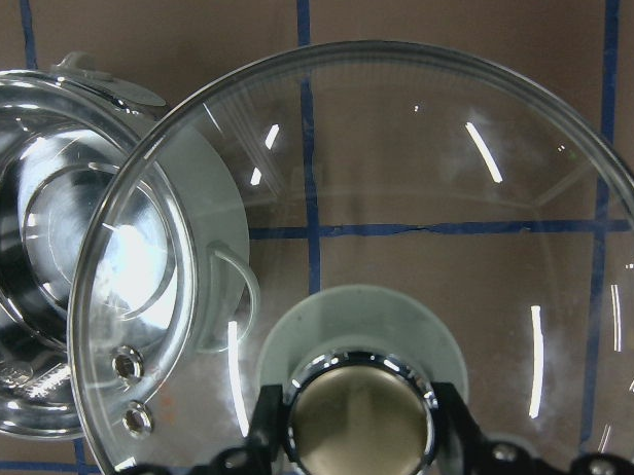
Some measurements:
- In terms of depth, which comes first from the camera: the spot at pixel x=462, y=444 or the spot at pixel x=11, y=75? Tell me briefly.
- The spot at pixel x=462, y=444, it seems.
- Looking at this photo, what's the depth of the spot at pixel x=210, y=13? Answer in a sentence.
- The depth is 15.4 in.
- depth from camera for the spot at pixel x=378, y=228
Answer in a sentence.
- It's 15.8 in away.
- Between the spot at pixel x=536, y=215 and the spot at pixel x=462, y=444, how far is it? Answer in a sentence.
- I get 12.1 in.
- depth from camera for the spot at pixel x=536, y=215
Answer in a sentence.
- It's 15.1 in away.
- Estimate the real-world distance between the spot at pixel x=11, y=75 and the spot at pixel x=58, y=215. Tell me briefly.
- 5.3 in or so.
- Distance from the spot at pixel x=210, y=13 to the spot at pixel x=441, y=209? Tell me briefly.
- Just about 9.8 in.
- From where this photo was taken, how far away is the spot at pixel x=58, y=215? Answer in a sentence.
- That's 15.5 in.
